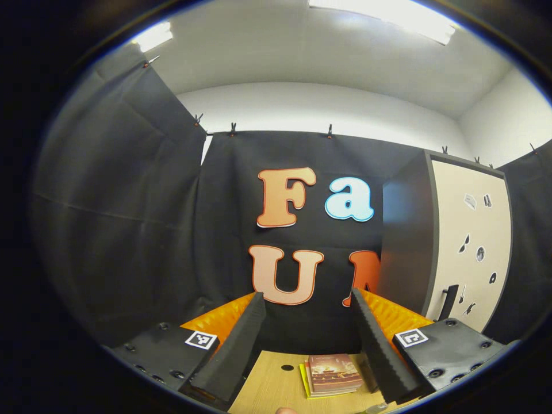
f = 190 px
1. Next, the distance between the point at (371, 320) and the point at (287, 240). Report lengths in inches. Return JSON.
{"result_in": 31.0}
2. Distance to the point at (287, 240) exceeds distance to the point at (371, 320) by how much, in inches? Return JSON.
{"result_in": 30.7}
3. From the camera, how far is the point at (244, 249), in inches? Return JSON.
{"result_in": 35.7}
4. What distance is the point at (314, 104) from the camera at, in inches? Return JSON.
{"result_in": 57.4}
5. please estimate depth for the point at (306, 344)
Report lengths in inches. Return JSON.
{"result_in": 27.8}
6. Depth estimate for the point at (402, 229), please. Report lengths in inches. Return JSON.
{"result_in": 17.9}
